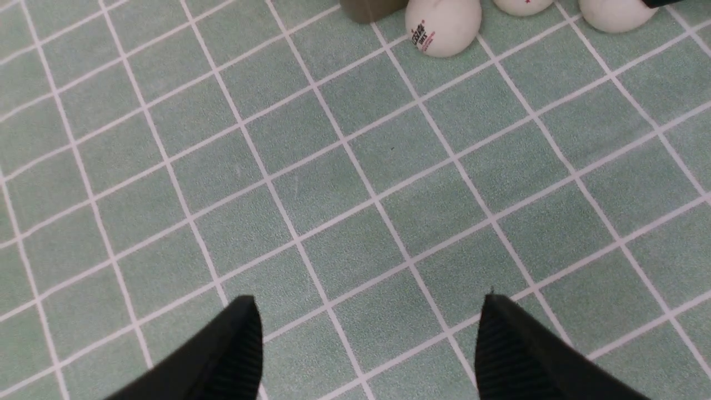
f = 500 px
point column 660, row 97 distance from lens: 26.6cm
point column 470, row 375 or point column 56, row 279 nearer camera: Point column 470, row 375
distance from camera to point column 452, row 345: 24.7cm
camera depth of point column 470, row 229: 26.1cm
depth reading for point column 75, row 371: 26.7cm
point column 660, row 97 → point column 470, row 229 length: 12.2cm
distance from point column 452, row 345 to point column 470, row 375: 1.6cm
